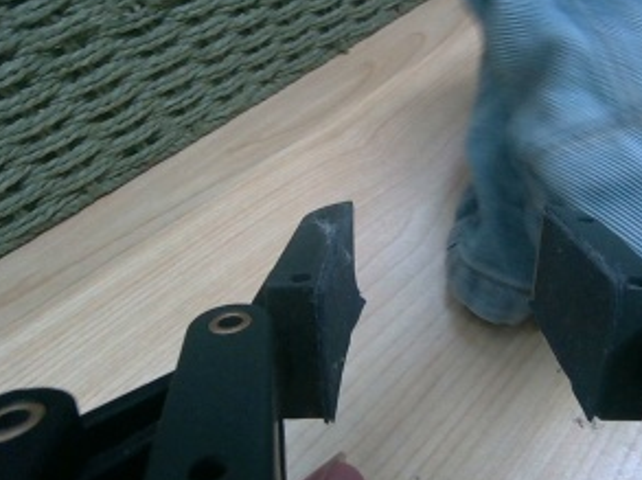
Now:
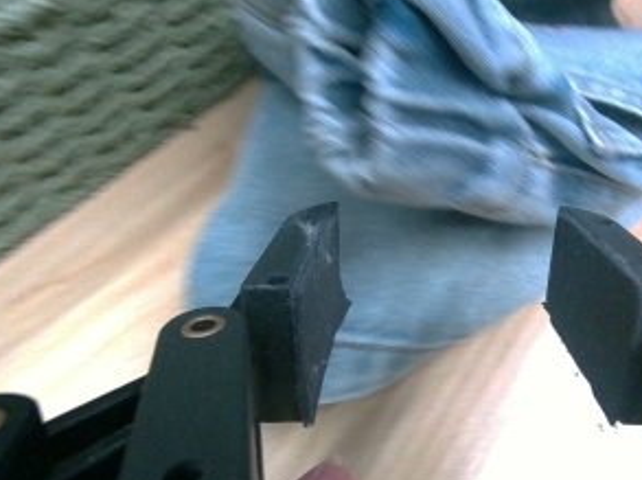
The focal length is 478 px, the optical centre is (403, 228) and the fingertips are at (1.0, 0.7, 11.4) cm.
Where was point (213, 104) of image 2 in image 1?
[364, 37]
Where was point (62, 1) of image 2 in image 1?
out of view
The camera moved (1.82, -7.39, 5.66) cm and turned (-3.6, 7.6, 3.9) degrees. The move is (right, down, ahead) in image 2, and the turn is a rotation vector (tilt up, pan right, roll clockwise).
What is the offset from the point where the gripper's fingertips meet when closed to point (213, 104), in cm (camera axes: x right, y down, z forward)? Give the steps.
Match in image 1: (364, 37)
Lens distortion: small
Corrected for the turn = (364, 37) rotated by (3.6, -7.6, -3.9) degrees = (282, 2)
Parallax in y = 2 - 104 = -102 px
Pixels from centre = 2 - 228 = -226 px
Depth = (focal length × move down - pixels from centre × move ahead) / parallax = (478 × (-7.39) - (-226) × 5.66) / (-102) = (-3532.42 - (-1279.16)) / (-102) = -2253.26 / (-102) = 22.1 cm
Right of the camera = (x - centre x) × depth / focal length = (213 - 403) × 22.1 / 478 = -8.8 cm
Down from the camera = (y - centre y) × depth / focal length = (104 - 228) × 22.1 / 478 = -5.7 cm
Offset = (right, down, depth) - fingertips = (-8.8, -5.7, 22.1) - (1.0, 0.7, 11.4) = (-9.8, -6.4, 10.7) cm
If I closed now, would that point be between the fingertips? no
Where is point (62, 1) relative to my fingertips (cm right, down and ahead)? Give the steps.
Match in image 1: out of view, so can't triangulate
Depth ≈ 14.9 cm
Right of the camera ≈ -10.8 cm
Down from the camera ≈ -7.2 cm
Offset = (right, down, depth) - fingertips = (-10.8, -7.2, 14.9) - (1.0, 0.7, 11.4) = (-11.8, -7.9, 3.5) cm
If I closed now, would that point be between the fingertips? no
